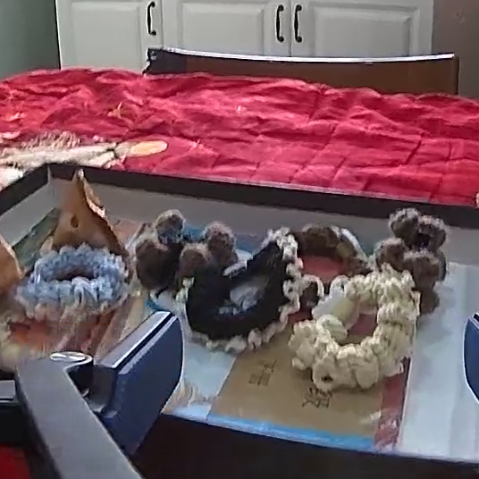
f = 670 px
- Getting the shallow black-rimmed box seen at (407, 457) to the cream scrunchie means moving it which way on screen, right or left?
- Left
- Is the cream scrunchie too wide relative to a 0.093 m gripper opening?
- No
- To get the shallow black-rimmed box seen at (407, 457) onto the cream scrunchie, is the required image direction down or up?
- Up
